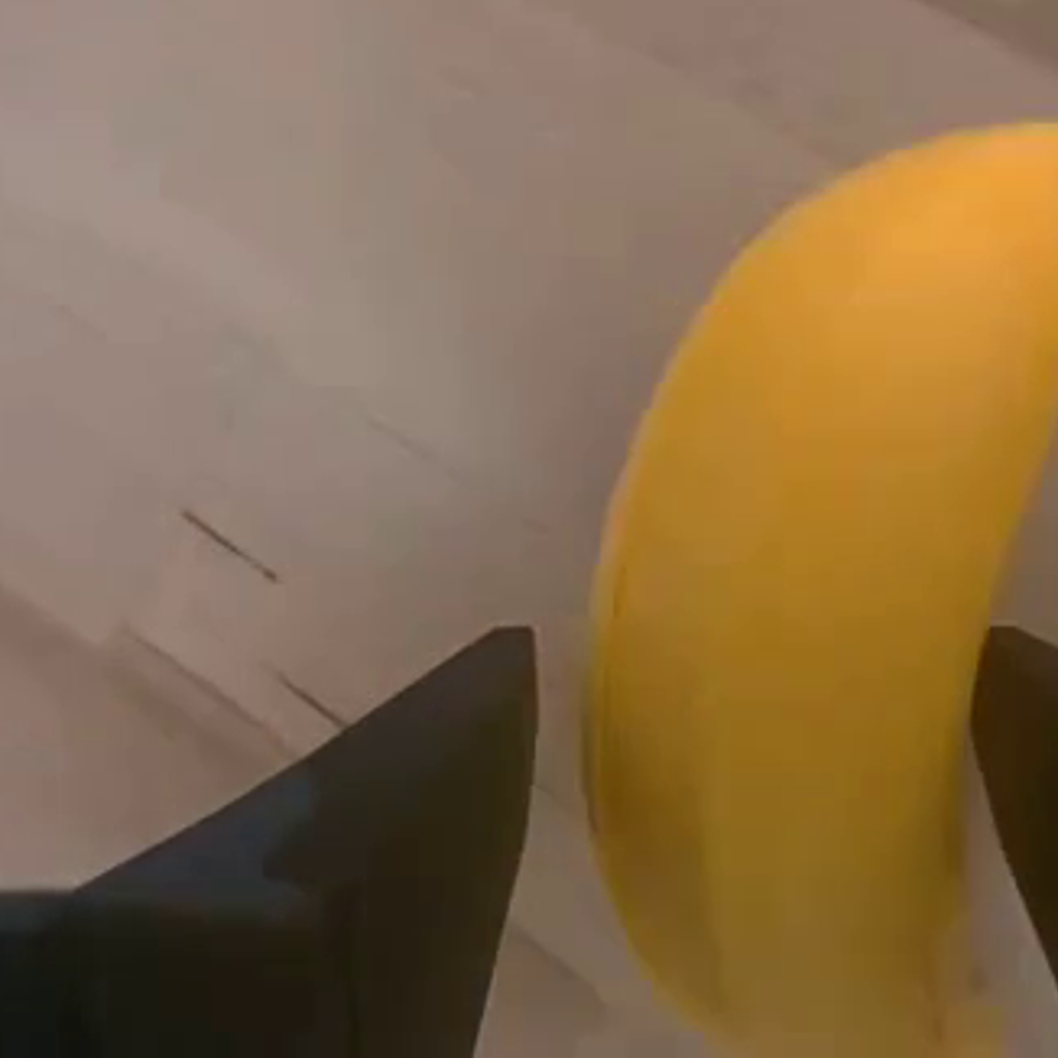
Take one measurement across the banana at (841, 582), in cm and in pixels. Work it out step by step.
Actual span: about 4.0 cm
Edges: (606, 553), (993, 601)
Span in the image = sqrt((993 - 606)^2 + (601 - 553)^2) = 390 px
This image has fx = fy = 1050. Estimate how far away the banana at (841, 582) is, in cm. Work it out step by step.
Distance from the camera = focal length * actual span / span in the image = 1050 * 4.0 / 390 = 10.8 cm
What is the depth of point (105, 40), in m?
0.12
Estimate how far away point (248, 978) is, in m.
0.05
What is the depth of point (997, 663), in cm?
10.0
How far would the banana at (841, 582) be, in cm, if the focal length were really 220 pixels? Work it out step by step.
Distance from the camera = focal length * actual span / span in the image = 220 * 4.0 / 390 = 2.3 cm
